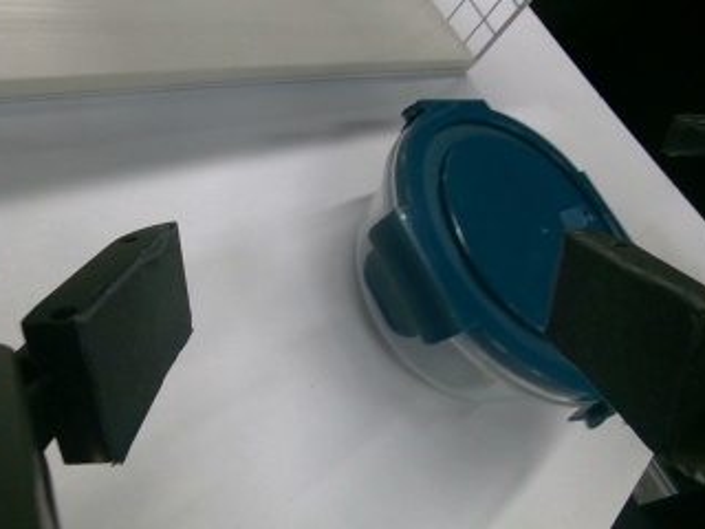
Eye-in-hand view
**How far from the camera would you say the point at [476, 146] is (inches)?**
Seen from the camera, the point at [476, 146] lies at a depth of 8.5 in.

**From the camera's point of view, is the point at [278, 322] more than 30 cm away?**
nope

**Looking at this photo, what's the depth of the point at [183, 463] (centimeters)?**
The point at [183, 463] is at a depth of 15.8 cm.

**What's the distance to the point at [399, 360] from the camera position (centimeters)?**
The depth of the point at [399, 360] is 22.8 cm.

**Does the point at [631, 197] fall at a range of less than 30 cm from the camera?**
nope

